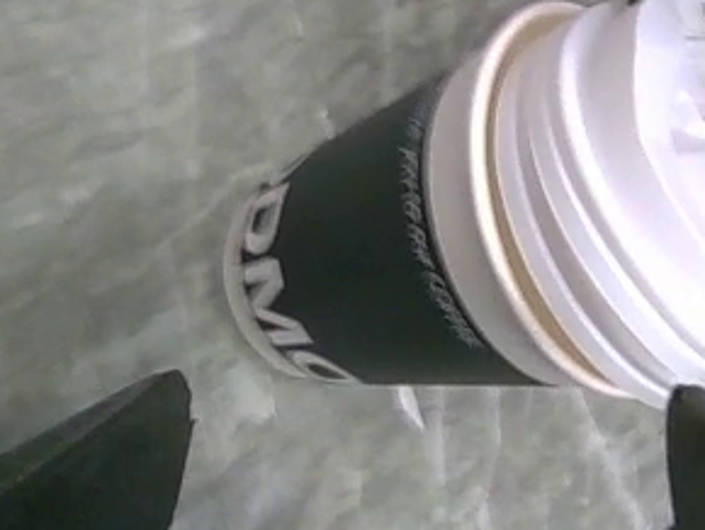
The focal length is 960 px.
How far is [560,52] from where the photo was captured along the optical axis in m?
0.177

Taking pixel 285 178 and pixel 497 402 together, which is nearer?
pixel 285 178

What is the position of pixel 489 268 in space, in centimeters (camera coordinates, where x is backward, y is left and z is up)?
(-17.8, -2.6, -0.1)

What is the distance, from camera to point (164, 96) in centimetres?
26.8

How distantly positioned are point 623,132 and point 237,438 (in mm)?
153

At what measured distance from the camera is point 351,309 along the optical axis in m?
0.220

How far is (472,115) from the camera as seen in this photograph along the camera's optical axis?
18.2 centimetres

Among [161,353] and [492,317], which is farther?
[161,353]

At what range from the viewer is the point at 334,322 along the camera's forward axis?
0.229 m

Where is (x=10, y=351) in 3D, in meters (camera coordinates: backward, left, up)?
(-0.236, 0.081, -0.021)

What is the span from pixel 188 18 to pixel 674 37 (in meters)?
0.146

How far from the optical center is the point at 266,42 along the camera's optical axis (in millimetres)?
290

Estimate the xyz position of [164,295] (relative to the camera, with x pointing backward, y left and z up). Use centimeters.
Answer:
(-26.3, 5.0, -0.8)

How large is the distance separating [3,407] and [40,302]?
1.04 inches

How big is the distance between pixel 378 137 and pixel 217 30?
8.9 cm

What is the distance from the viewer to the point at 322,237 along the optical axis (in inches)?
8.86

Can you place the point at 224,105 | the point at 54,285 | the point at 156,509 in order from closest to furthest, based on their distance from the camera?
1. the point at 156,509
2. the point at 54,285
3. the point at 224,105

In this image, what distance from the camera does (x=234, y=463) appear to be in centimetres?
27.1

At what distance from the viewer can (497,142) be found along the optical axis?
180mm

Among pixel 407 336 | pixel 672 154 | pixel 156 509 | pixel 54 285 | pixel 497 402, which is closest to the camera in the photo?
pixel 156 509

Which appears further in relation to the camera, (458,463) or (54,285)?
(458,463)

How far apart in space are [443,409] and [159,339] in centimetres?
10.8

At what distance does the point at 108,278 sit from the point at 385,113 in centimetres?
8.7
